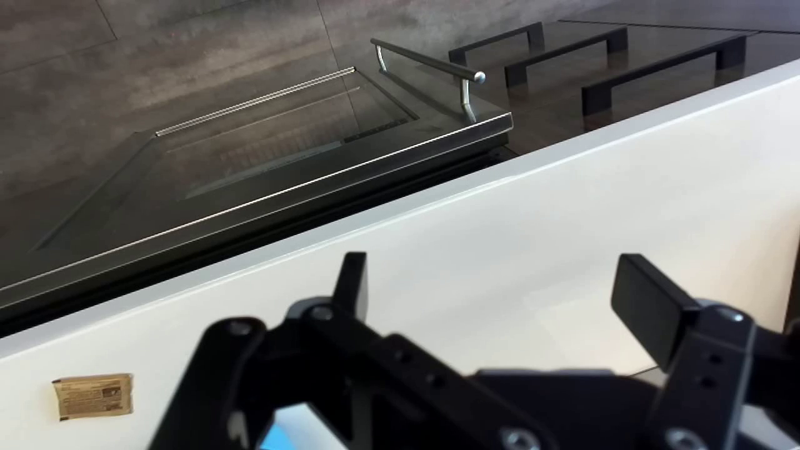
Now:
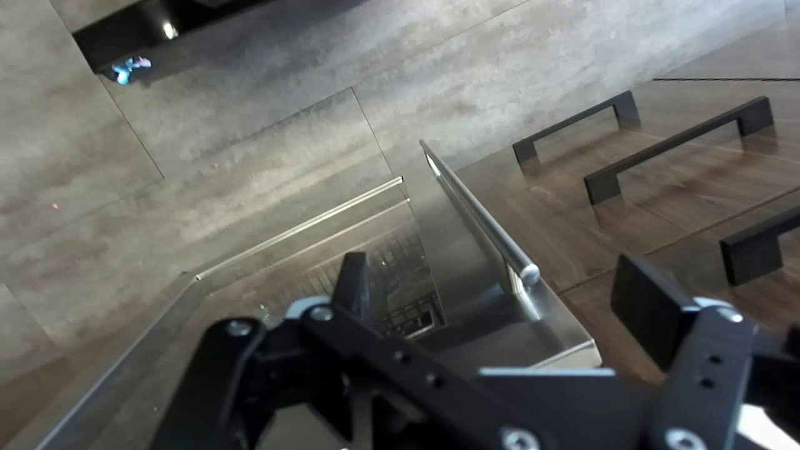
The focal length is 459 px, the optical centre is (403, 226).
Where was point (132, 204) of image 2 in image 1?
[80, 61]
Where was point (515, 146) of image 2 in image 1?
[450, 53]
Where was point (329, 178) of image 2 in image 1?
[281, 65]
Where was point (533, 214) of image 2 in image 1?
hidden
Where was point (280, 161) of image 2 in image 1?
[236, 42]
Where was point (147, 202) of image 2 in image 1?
[97, 62]
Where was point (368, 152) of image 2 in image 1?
[320, 46]
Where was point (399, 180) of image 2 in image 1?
[350, 70]
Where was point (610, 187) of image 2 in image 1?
[520, 76]
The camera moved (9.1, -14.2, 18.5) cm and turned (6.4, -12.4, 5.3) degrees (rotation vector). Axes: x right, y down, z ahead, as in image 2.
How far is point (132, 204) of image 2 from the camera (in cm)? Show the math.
Match in image 1: (80, 61)
Lens distortion: small
Without the rotation = (80, 61) rotated by (-6.4, 12.4, -5.3) degrees = (208, 154)
Shift in x = 208 - 132 = 76 px
Pixels from centre = 208 - 403 = -195 px
Depth = (focal length × move right - pixels from centre × move ahead) / shift = (459 × 9.1 - (-195) × 18.5) / 76 = (4176.9 - (-3607.5)) / 76 = 7784.4 / 76 = 102.4 cm
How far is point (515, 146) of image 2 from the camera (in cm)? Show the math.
Match in image 1: (450, 53)
Lens distortion: small
Without the rotation = (450, 53) rotated by (-6.4, 12.4, -5.3) degrees = (536, 95)
Shift in y = 95 - 146 = -51 px
Pixels from centre = 95 - 226 = -131 px
Depth = (focal length × move down - pixels from centre × move ahead) / shift = (459 × (-14.2) - (-131) × 18.5) / (-51) = (-6517.8 - (-2423.5)) / (-51) = -4094.3 / (-51) = 80.3 cm
